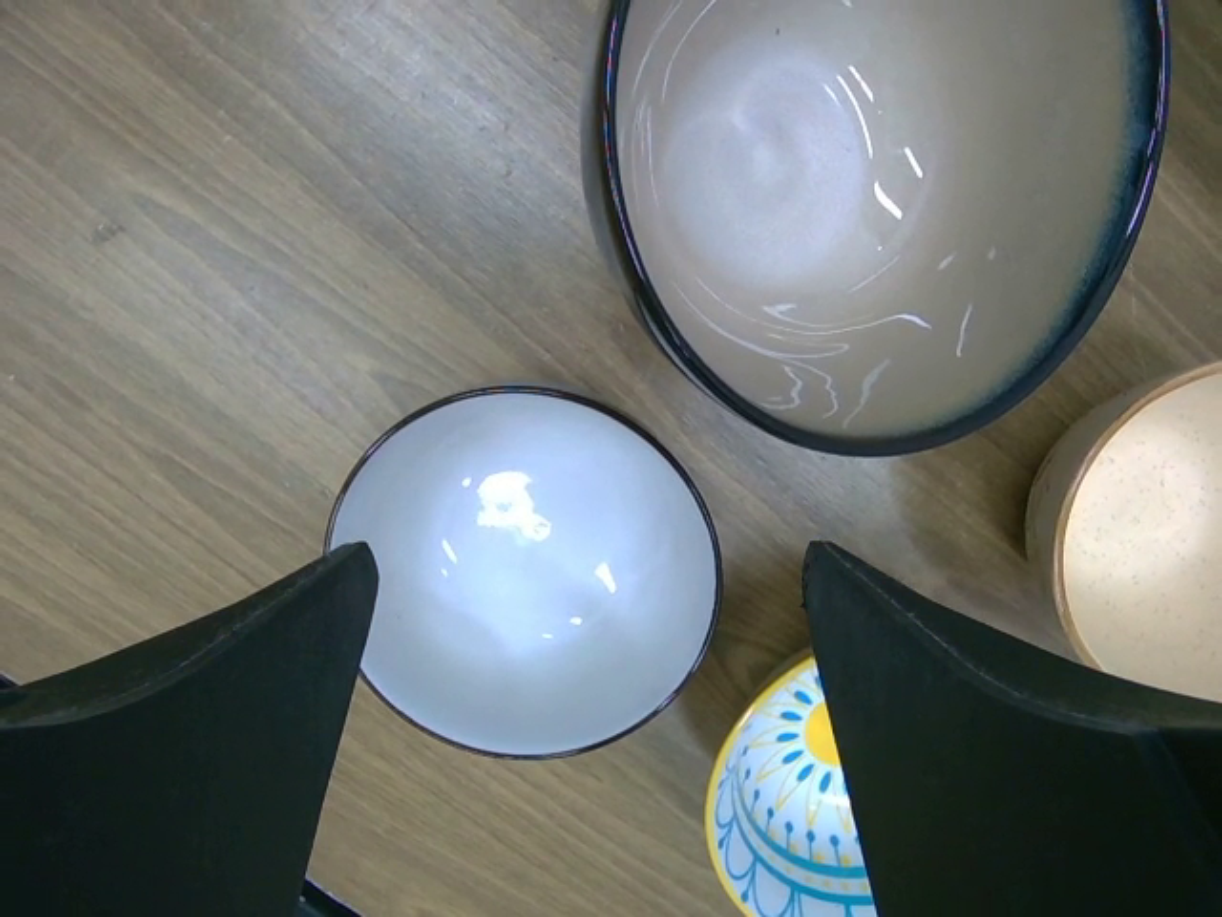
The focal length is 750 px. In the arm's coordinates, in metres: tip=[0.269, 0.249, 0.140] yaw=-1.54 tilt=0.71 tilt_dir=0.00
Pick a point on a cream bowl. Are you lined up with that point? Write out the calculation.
Cream bowl: at (1127, 495)
Where the gripper would land if it went straight down: (590, 466)
Gap right in the picture ≈ 0.195 m
Gap up in the picture ≈ -0.013 m
Picture right, in the arm's axes = (cos(yaw), sin(yaw)) = (cos(-1.54), sin(-1.54)) = (0.031, -1.000)
Picture up, in the arm's axes = (-sin(yaw), cos(yaw)) = (1.000, 0.031)
Move = gap right × picture right + gap up × picture up = 0.195 × (0.031, -1.000) + (-0.013) × (1.000, 0.031) = (-0.007, -0.195) m
New position = tip + move = (0.269, 0.249) + (-0.007, -0.195) = (0.262, 0.054) m
Distance to move = √((-0.007)² + (-0.195)²) = 0.195 m
Lined up (within 0.02 m)? 0.195 ≥ 0.02, so no
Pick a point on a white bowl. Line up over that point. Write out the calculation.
White bowl: at (541, 539)
Where the gripper would land if it went straight down: (590, 466)
Gap right in the picture ≈ -0.019 m
Gap up in the picture ≈ -0.027 m
Picture right, in the arm's axes = (cos(yaw), sin(yaw)) = (cos(-1.54), sin(-1.54)) = (0.031, -1.000)
Picture up, in the arm's axes = (-sin(yaw), cos(yaw)) = (1.000, 0.031)
Move = gap right × picture right + gap up × picture up = -0.019 × (0.031, -1.000) + (-0.027) × (1.000, 0.031) = (-0.028, 0.018) m
New position = tip + move = (0.269, 0.249) + (-0.028, 0.018) = (0.241, 0.267) m
Distance to move = √((-0.028)² + 0.018²) = 0.033 m
Lined up already (within 0.02 m)? 0.033 ≥ 0.02, so no
